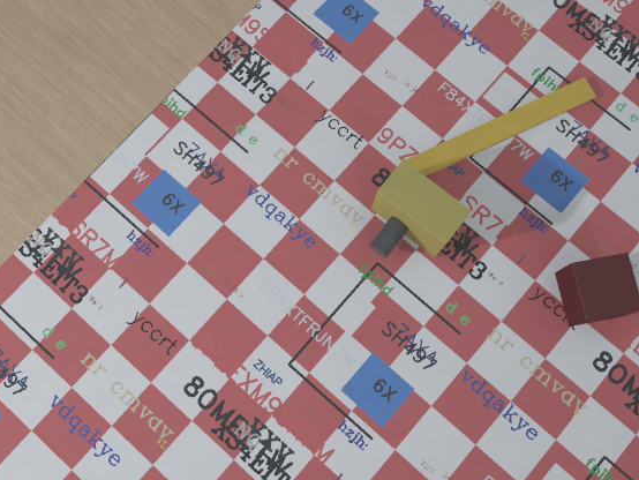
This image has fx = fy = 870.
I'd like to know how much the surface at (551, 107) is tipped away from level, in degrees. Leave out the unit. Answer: 1
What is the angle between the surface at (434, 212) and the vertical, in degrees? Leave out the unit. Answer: 90
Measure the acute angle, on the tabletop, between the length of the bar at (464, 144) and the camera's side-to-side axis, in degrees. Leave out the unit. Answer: 26
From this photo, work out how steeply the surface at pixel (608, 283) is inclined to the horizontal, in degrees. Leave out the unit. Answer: 0
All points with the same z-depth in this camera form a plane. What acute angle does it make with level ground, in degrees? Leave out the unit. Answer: 12
